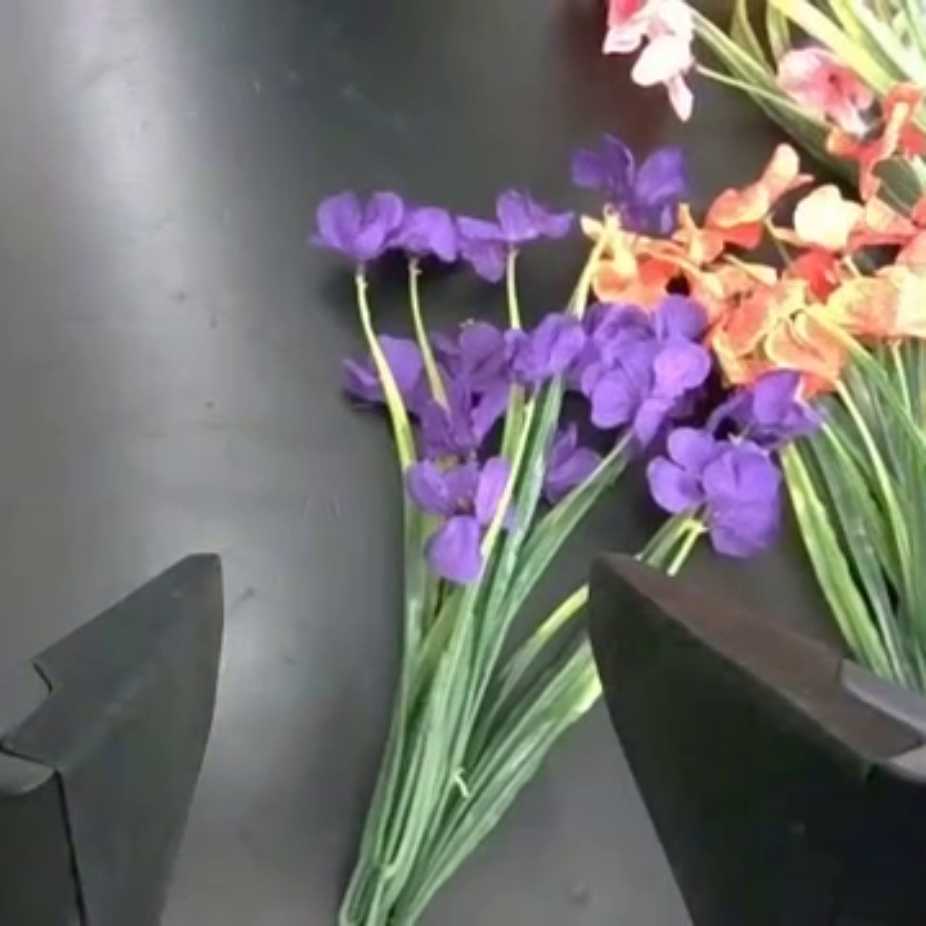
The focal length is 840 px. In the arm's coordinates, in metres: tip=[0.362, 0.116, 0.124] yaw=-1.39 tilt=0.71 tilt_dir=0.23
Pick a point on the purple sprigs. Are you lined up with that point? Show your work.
Purple sprigs: at (559, 387)
Going straight down, the gripper lands at: (410, 680)
Gap right in the image ≈ 0.042 m
Gap up in the image ≈ 0.075 m
Image right, in the arm's axes = (cos(yaw), sin(yaw)) = (cos(-1.39), sin(-1.39)) = (0.180, -0.984)
Image up, in the arm's axes = (-sin(yaw), cos(yaw)) = (0.984, 0.180)
Move = gap right · image right + gap up · image up = 0.042 · (0.180, -0.984) + 0.075 · (0.984, 0.180) = (0.081, -0.028) m
Target = tip + move = (0.362, 0.116) + (0.081, -0.028) = (0.443, 0.088) m
Distance to move = √(0.081² + (-0.028)²) = 0.086 m
Lined up (within 0.02 m)? 0.086 ≥ 0.02, so no
